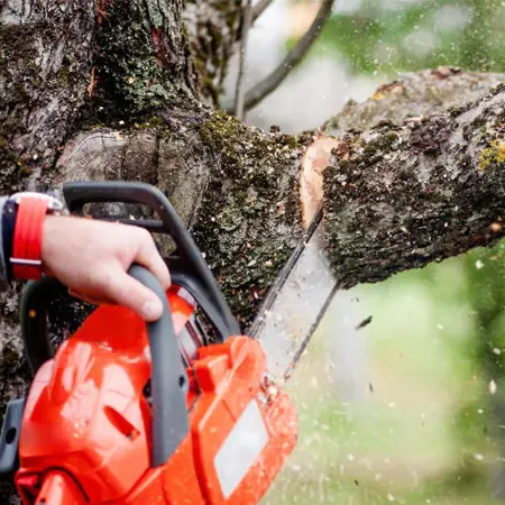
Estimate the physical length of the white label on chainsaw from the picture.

My estimate is 8.0 centimeters.

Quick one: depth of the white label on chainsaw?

That's 85.1 centimeters.

